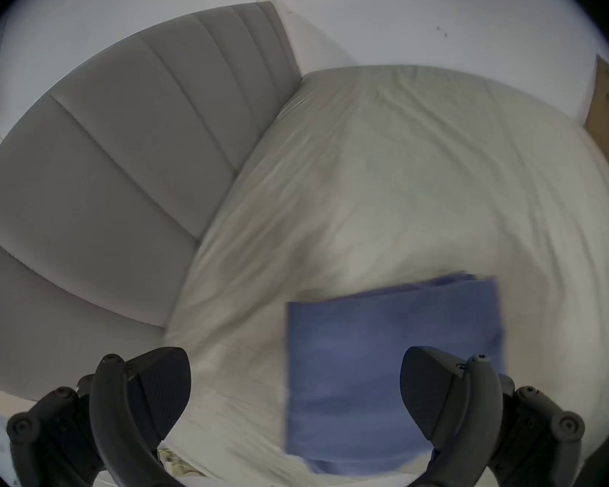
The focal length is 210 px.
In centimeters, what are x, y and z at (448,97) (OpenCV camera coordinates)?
(41.8, -42.8, 42.4)

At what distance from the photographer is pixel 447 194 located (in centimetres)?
27.2

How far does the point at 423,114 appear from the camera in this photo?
39.4 centimetres

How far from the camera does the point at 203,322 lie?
27.9 cm

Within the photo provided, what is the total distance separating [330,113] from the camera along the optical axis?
485mm

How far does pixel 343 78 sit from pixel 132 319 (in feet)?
3.022

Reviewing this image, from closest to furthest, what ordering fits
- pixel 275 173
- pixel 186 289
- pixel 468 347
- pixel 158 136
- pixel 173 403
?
pixel 173 403 < pixel 468 347 < pixel 158 136 < pixel 186 289 < pixel 275 173

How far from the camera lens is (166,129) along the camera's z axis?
241 mm

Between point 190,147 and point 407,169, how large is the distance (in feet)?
1.183

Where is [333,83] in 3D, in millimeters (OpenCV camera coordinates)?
(108, -576, 620)

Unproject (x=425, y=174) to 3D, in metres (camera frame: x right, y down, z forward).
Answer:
(0.199, -0.115, 0.302)

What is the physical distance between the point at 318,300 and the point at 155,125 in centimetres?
33.5

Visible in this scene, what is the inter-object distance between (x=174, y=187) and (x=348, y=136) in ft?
1.136

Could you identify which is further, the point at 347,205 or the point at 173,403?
the point at 347,205

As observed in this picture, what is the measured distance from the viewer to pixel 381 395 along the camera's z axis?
0.177m

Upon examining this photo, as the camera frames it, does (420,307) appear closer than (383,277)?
Yes

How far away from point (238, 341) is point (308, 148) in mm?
381

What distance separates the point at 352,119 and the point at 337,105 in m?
0.108

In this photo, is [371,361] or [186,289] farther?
[186,289]

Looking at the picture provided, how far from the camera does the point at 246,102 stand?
398 millimetres

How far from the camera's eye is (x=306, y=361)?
0.215 metres

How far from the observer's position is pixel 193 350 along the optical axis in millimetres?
259

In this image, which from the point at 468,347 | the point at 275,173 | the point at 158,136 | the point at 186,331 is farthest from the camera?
the point at 275,173
